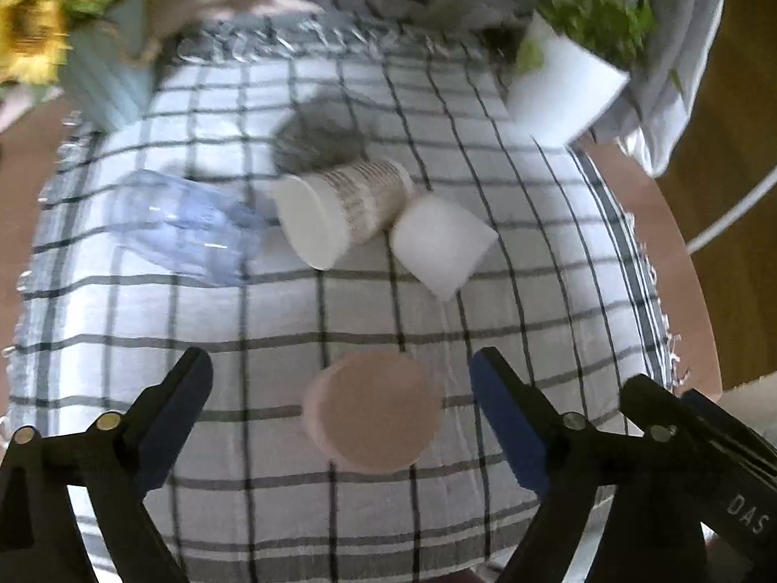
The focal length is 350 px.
### If the gripper were directly over the checked paper cup located at x=345, y=212 but should be over the sunflower vase, which way should it shift to correct the error, left or right?
a. left
b. right
a

### Poking the sunflower vase so it moves toward the image's vertical centre line: right or left side?
a. left
b. right
a

### With the gripper at the image centre, which of its sides is more likely to bump the white plant pot located at x=564, y=89, right or left?
a. right
b. left
a

